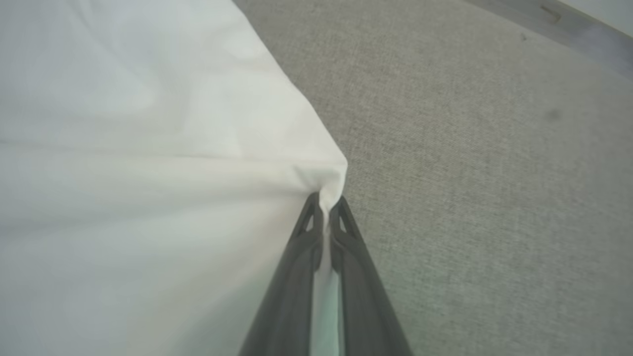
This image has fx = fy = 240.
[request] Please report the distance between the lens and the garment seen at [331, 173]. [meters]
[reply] 0.116 m.
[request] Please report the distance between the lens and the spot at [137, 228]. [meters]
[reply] 0.101 m.
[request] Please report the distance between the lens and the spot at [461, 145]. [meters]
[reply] 0.141 m.
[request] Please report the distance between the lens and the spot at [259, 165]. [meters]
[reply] 0.111 m.
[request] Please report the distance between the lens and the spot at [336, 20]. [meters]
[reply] 0.158 m.
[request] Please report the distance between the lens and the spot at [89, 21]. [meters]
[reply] 0.124 m.
